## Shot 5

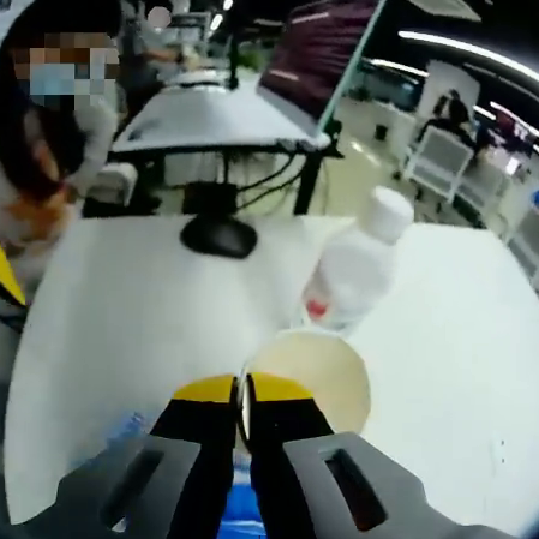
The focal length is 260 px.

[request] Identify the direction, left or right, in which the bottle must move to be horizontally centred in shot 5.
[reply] Left.
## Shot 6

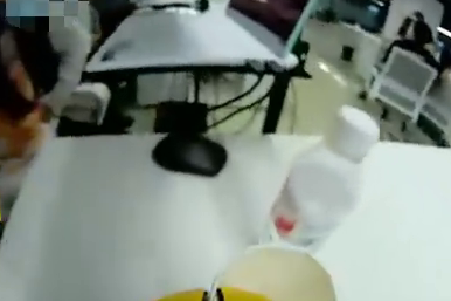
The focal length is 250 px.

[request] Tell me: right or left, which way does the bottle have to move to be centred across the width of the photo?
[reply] Left.
